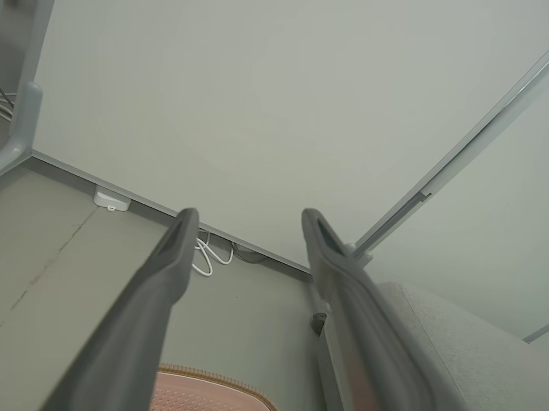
Q: In terms of distance from the camera, does point (541, 281) exceed point (38, 294)?
[a] Yes [b] No
A: a
Q: Depth of point (179, 354) from the viewer?
[a] 59 cm [b] 420 cm [c] 218 cm [d] 113 cm
A: a
Q: Taking depth into account, what's the distance between point (38, 294) and point (179, 354)?
[a] 30 cm [b] 123 cm [c] 61 cm
A: a
Q: Which is the more distant of point (202, 373) and point (156, 65)?
[a] point (202, 373) [b] point (156, 65)
A: b
Q: Compared with point (343, 273), is point (216, 46) closer to the camera?
[a] No [b] Yes
A: a
Q: Could you work out the distance between point (202, 373) and point (343, 273)?
[a] 44 cm [b] 93 cm
A: a
